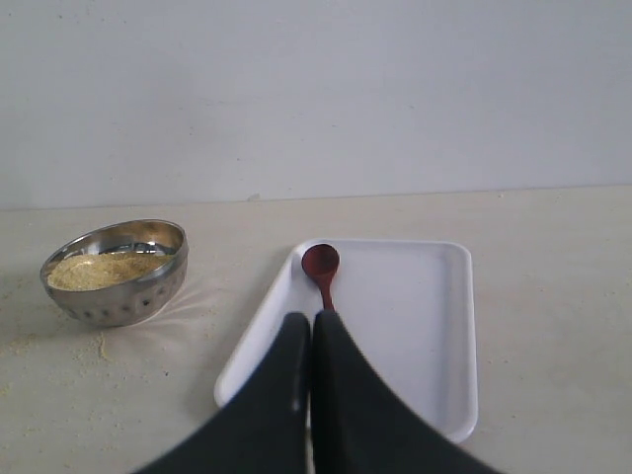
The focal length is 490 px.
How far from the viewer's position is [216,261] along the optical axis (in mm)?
587

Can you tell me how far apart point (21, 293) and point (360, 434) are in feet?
2.02

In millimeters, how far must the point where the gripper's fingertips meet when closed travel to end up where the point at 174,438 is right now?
293

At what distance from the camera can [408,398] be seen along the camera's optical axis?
1.207 ft

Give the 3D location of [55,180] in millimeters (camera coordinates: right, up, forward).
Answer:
(-412, 58, 784)

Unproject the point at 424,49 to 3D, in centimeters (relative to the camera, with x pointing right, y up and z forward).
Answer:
(13.3, 20.1, 59.0)

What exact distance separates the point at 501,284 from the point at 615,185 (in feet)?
0.94

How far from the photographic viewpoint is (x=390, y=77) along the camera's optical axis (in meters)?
0.61

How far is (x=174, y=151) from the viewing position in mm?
721

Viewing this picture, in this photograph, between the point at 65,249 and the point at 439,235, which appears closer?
the point at 65,249

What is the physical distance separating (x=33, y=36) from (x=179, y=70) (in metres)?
0.21

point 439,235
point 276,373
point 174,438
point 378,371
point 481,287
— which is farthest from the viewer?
point 439,235

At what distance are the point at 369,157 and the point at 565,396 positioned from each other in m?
0.40

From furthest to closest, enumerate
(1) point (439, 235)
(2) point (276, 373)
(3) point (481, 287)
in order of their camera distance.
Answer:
1. (1) point (439, 235)
2. (3) point (481, 287)
3. (2) point (276, 373)

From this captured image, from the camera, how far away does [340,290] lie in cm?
50.1

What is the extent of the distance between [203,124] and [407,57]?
29.2 cm

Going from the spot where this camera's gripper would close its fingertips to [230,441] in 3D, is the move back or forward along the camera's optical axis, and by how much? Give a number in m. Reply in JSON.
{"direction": "back", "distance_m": 0.054}

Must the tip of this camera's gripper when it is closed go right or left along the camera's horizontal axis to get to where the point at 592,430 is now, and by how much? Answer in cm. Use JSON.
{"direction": "right", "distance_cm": 18.7}

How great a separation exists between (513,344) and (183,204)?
52.7cm

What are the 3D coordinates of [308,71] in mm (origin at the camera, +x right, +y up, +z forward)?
(-7, 186, 627)

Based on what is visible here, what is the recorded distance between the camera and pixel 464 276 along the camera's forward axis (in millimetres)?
489

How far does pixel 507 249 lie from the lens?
1.763 ft

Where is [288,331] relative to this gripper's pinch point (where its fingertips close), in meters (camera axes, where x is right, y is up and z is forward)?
(-0.005, 0.008, -0.017)

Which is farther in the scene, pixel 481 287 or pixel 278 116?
pixel 278 116

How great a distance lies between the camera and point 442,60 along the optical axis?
0.59 meters

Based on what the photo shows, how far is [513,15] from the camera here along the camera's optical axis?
1.823 ft
